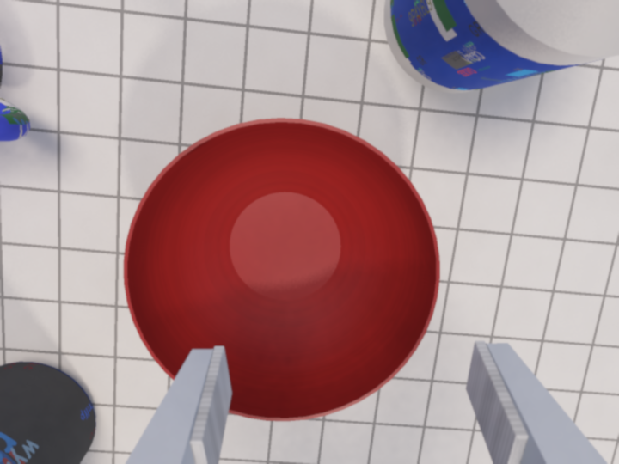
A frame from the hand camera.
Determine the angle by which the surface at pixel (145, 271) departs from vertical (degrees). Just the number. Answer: 15
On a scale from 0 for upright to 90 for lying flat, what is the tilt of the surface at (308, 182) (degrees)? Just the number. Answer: 52
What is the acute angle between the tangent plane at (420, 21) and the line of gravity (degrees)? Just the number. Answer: 0
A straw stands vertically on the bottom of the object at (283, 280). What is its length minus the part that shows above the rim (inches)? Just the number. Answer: 2.1
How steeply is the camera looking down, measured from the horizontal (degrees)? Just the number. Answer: 78
